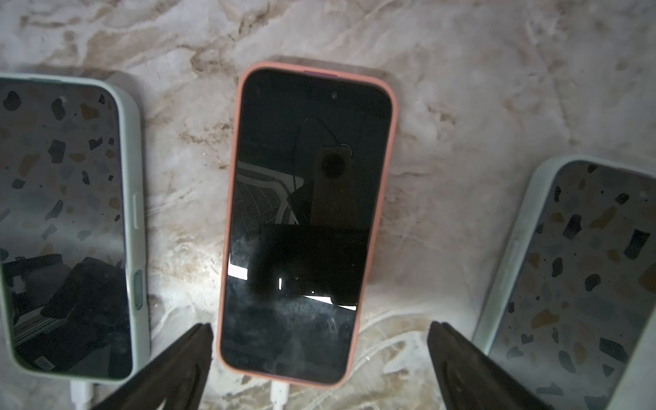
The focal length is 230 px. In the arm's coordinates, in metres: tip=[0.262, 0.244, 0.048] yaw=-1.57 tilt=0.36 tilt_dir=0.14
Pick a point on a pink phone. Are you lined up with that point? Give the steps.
Pink phone: at (309, 213)
Where the gripper would land: (327, 304)
Gap right in the image ≈ -0.009 m
Gap up in the image ≈ 0.044 m
Image right, in the arm's axes = (cos(yaw), sin(yaw)) = (cos(-1.57), sin(-1.57)) = (0.001, -1.000)
Image up, in the arm's axes = (-sin(yaw), cos(yaw)) = (1.000, 0.001)
Move = gap right · image right + gap up · image up = -0.009 · (0.001, -1.000) + 0.044 · (1.000, 0.001) = (0.044, 0.009) m
Goal = tip + move = (0.262, 0.244) + (0.044, 0.009) = (0.306, 0.253) m
Distance to move = √(0.044² + 0.009²) = 0.045 m
Lined up (within 0.02 m)? 0.045 ≥ 0.02, so no
